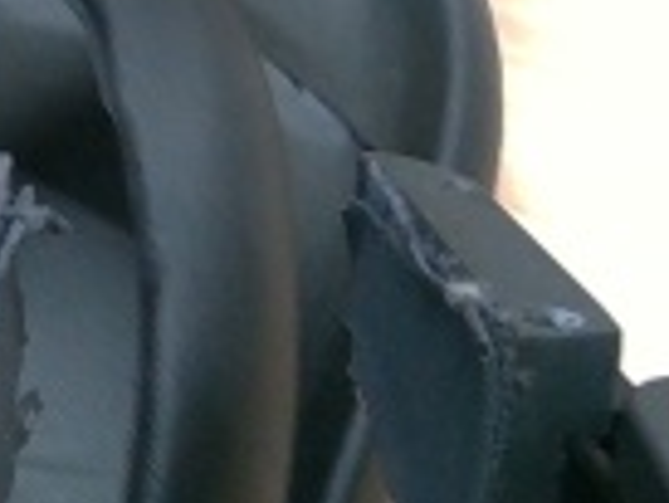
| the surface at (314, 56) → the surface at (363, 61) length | 0.9 centimetres |
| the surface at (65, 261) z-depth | 17.7 centimetres |
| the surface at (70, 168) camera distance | 18.2 centimetres |
